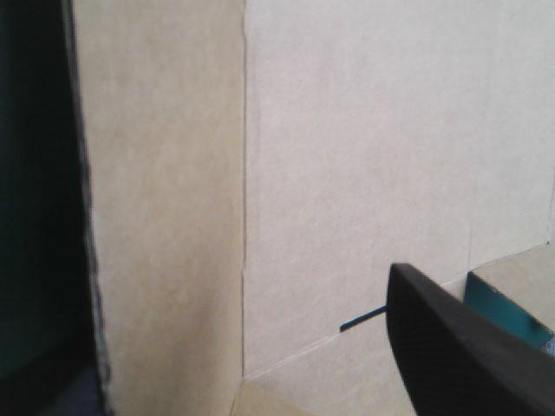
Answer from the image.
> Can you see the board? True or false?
true
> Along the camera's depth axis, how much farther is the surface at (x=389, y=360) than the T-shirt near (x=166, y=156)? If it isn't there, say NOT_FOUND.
NOT_FOUND
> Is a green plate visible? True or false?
false
